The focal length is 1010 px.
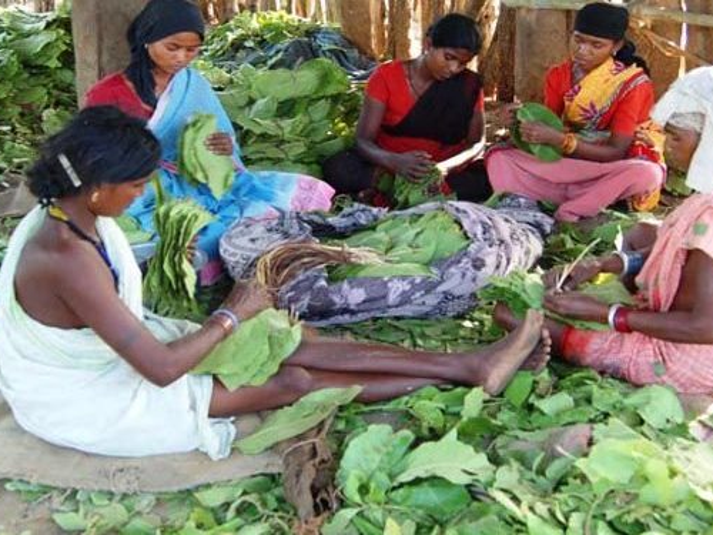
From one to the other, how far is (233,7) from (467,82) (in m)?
4.65

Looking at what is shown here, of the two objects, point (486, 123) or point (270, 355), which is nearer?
point (270, 355)

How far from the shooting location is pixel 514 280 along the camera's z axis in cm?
320

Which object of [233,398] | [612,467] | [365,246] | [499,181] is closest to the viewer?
[612,467]

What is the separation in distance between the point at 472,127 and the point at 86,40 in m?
1.82

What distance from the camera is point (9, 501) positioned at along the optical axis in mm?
2624

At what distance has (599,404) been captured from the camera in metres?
2.86

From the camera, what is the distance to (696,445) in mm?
2553

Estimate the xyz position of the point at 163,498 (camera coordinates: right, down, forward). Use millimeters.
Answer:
(-504, 602, 2608)

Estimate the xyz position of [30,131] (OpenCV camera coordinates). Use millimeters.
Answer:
(-2012, -837, 6156)

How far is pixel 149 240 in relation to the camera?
3.65 meters

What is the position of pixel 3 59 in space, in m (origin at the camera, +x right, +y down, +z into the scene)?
(-2.19, -1.29, 6.17)

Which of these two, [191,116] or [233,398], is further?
[191,116]

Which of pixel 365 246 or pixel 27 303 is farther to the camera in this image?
pixel 365 246

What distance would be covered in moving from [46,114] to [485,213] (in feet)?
10.9

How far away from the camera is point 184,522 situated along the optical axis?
2.50 m

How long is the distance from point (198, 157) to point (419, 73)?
1.29 metres

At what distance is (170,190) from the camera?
3837 millimetres

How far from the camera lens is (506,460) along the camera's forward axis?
263 centimetres

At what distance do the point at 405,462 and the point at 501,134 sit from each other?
11.5 ft

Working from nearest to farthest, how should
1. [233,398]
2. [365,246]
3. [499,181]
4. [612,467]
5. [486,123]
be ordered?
[612,467], [233,398], [365,246], [499,181], [486,123]

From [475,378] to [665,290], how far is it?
0.60m

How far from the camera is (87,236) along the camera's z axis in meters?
2.52
